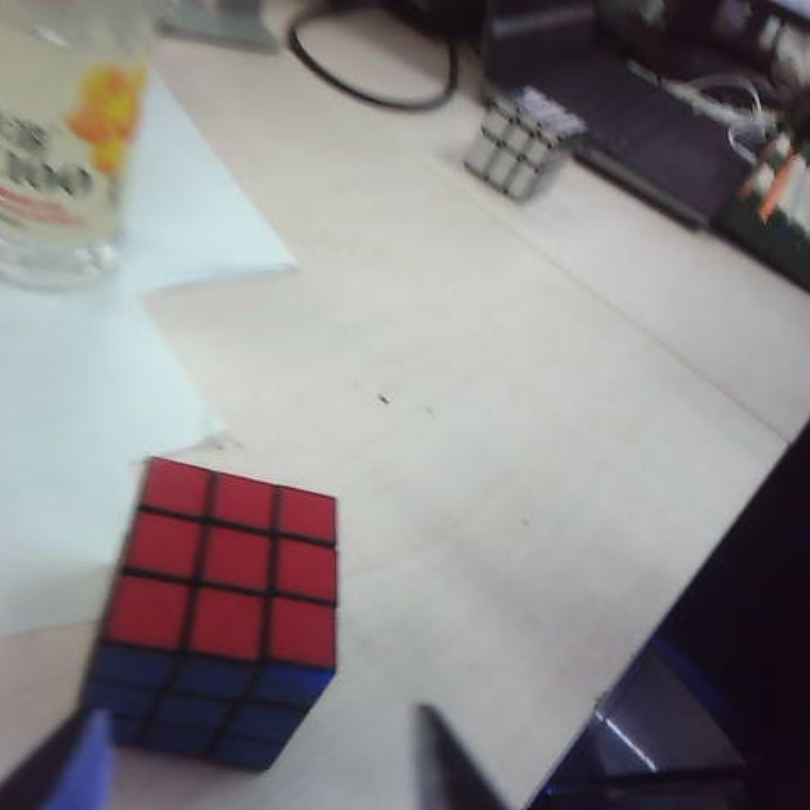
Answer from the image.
How far is the bottle at pixel (64, 63) beyond where the jaws currently end, along the gripper axis? Reply in plain English.
225 mm from the fingertips.

How far to go forward till I'm level with the cube at pixel (213, 650)? Reply in plain English.
65 mm along the approach axis.

Before grasping the cube at pixel (213, 650), should you move the gripper right?
No

Does the bottle at pixel (64, 63) lie on the left-hand or right-hand side of the gripper? Reply in plain English.
It's left for the bottle at pixel (64, 63).

How far above or below the gripper's pointing line does the bottle at pixel (64, 63) sit in the in-hand camera? Reply in plain English.
About 54 mm up.

